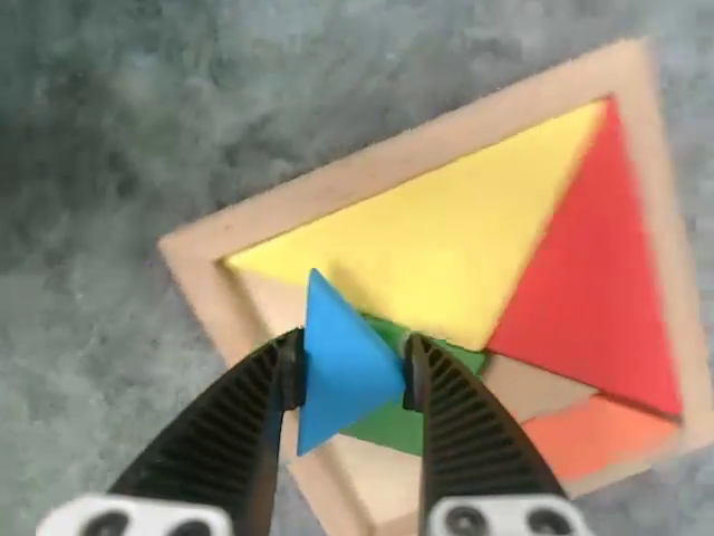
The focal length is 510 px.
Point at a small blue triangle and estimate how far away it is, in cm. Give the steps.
Position in the image: (355, 374)
Endpoints: (307, 362), (402, 368)
Apparent size = sqrt((402 - 307)^2 + (368 - 362)^2) = 95 px
Real size: about 2.1 cm
Distance = focal length * real size / apparent size = 510 * 2.1 / 95 = 11.3 cm
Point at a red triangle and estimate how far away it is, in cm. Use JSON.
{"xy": [581, 318], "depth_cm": 13.8}
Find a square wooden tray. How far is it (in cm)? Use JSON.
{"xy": [237, 323], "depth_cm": 13.0}
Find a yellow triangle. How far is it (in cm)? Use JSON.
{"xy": [430, 256], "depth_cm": 12.8}
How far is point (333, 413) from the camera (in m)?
0.115
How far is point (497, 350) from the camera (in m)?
0.138
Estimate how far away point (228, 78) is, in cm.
11.6
